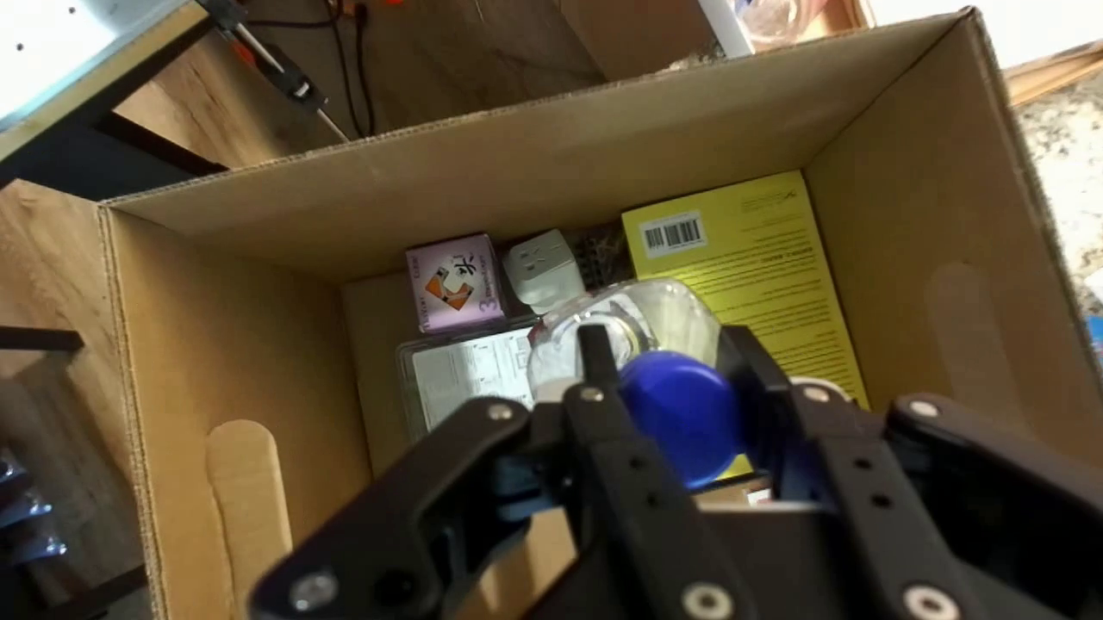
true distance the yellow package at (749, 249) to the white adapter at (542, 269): 15.5 centimetres
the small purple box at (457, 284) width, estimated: 6.1 centimetres
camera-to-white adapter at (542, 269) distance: 46.4 centimetres
